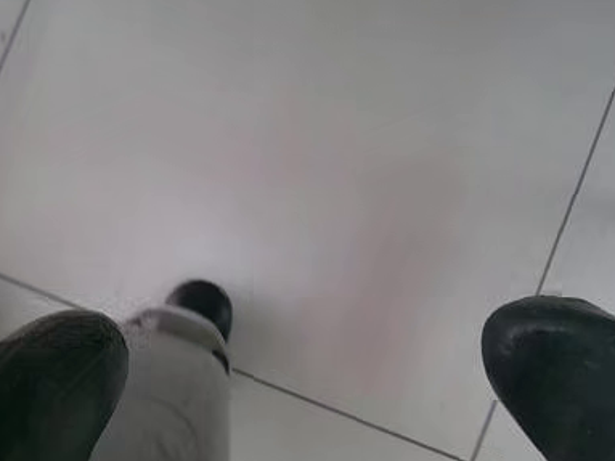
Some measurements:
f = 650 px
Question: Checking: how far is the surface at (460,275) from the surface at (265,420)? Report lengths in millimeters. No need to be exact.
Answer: 233 mm.

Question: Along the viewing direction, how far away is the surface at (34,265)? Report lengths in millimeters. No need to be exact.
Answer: 591 mm.

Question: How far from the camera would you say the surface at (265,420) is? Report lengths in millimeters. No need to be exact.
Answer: 608 mm.

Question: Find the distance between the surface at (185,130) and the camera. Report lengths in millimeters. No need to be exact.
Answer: 626 mm.

